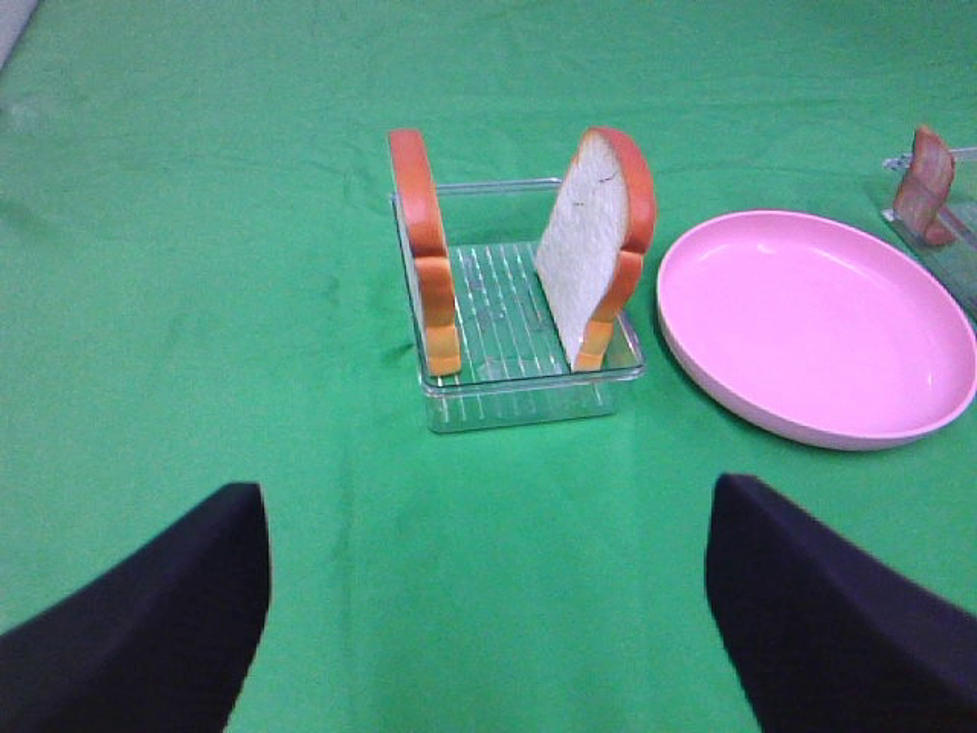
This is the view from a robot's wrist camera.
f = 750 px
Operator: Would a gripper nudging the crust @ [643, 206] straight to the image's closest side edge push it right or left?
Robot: Right
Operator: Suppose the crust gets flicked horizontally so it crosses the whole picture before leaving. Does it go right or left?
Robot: Left
